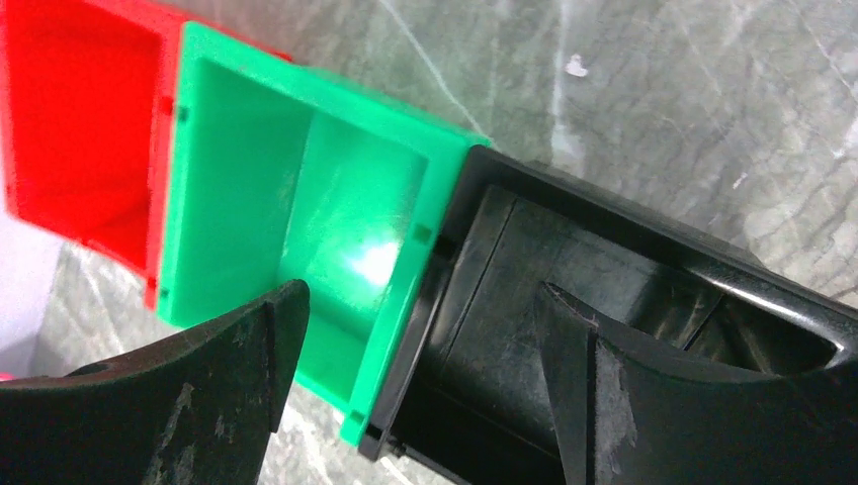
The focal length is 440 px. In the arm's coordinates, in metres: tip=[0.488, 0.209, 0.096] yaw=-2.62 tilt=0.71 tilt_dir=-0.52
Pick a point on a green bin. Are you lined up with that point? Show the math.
Green bin: at (294, 223)
Where the gripper would land if lowered vertically: (427, 289)
Offset right in the image: about -0.123 m
Offset up in the image: about -0.003 m
Image right, in the arm's axes = (cos(yaw), sin(yaw)) = (cos(-2.62), sin(-2.62)) = (-0.867, -0.498)
Image up, in the arm's axes = (-sin(yaw), cos(yaw)) = (0.498, -0.867)
Move = offset right * image right + offset up * image up = -0.123 * (-0.867, -0.498) + (-0.003) * (0.498, -0.867) = (0.105, 0.064) m
Target = tip + move = (0.488, 0.209) + (0.105, 0.064) = (0.593, 0.273) m
Length of the move = sqrt(0.105^2 + 0.064^2) = 0.123 m
Lined up (within 0.02 m)? 0.123 >= 0.02, so no
